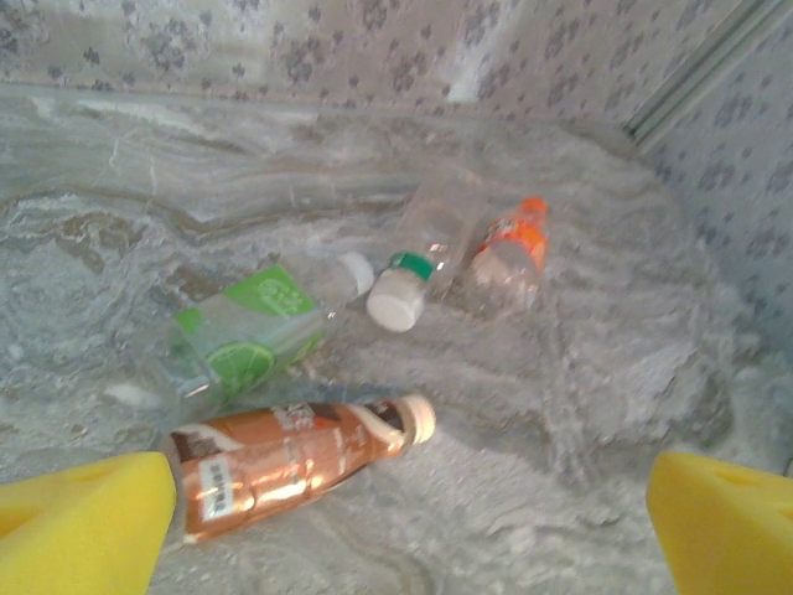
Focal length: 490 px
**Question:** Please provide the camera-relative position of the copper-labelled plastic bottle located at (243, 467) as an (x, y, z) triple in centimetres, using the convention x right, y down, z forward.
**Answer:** (-7.8, 8.4, 23.9)

